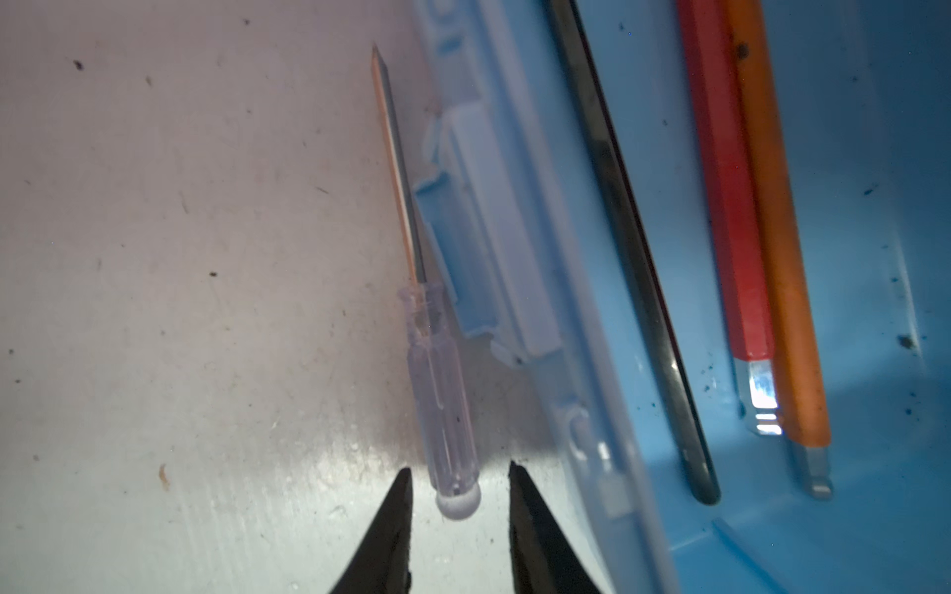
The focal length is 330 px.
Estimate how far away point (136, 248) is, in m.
0.11
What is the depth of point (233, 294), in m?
0.11
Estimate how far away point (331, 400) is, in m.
0.12
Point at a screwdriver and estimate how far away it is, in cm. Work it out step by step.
Position in the image: (441, 403)
Edges: (375, 46), (462, 518)
Apparent size = √((462 - 375)² + (518 - 46)²) = 480 px
Actual size ≈ 15.8 cm
Depth = focal length · actual size / apparent size = 330 · 15.8 / 480 = 10.9 cm
